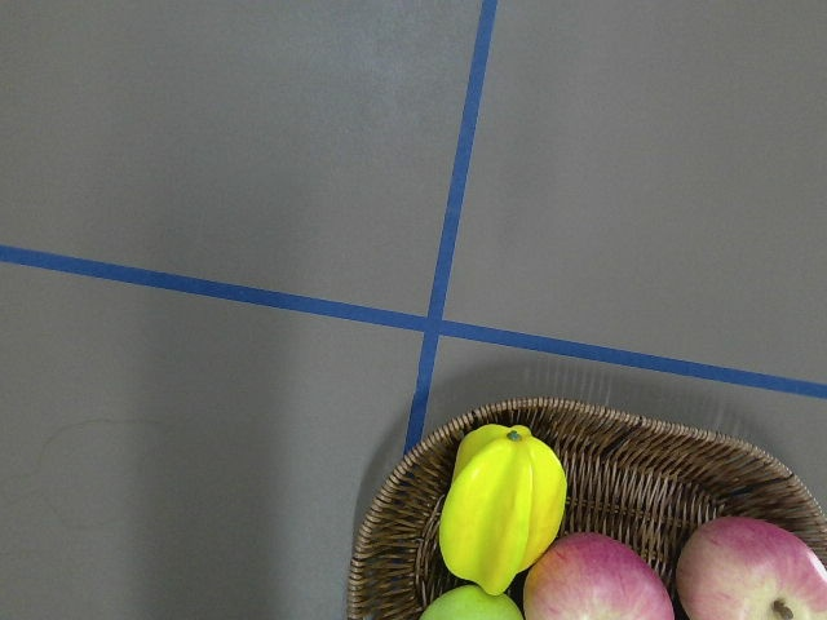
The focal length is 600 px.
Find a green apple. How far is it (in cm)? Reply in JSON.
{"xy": [467, 601], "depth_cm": 35.6}
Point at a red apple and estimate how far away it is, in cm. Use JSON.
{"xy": [589, 578], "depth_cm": 33.1}
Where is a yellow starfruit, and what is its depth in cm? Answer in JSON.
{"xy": [504, 504], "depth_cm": 32.5}
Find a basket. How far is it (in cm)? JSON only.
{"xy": [648, 478], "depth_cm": 39.7}
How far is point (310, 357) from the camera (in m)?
0.389
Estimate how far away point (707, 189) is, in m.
0.416
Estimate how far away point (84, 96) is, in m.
0.376
